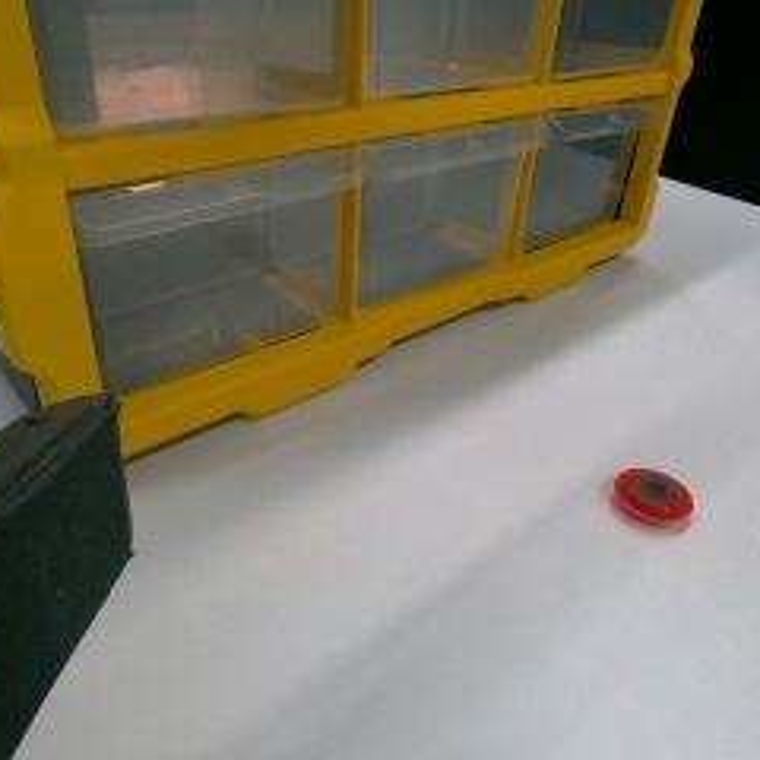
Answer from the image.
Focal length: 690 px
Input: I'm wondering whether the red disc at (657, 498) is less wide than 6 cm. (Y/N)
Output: Y
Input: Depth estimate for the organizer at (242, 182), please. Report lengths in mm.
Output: The organizer at (242, 182) lies at roughly 242 mm from the camera.
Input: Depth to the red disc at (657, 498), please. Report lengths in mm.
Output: The estimated depth of the red disc at (657, 498) from the camera is 257 mm.
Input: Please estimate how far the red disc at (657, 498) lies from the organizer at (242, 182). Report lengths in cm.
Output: The 3D distance between the red disc at (657, 498) and the organizer at (242, 182) comes to 19.1 cm.
